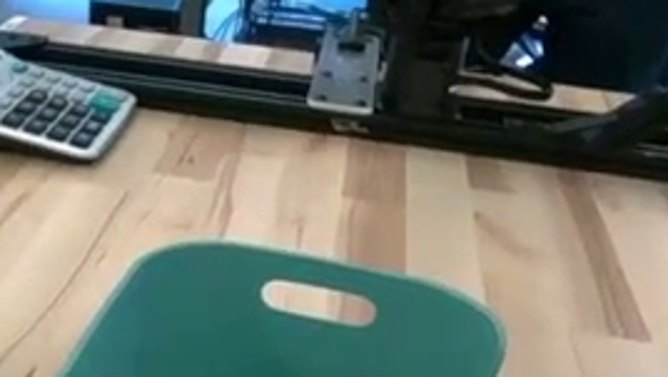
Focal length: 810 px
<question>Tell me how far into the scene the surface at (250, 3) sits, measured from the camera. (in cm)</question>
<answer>Somewhere near 290.1 cm.</answer>
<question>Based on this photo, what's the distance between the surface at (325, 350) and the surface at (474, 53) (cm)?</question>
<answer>About 41.3 cm, straight-line.</answer>
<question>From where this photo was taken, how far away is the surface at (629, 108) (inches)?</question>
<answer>That's 25.9 in.</answer>
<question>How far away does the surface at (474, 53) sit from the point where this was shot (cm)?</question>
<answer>Maybe 70.2 cm.</answer>
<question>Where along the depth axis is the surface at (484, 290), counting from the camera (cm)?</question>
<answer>Looks like 48.7 cm.</answer>
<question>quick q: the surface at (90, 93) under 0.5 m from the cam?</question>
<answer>nope</answer>
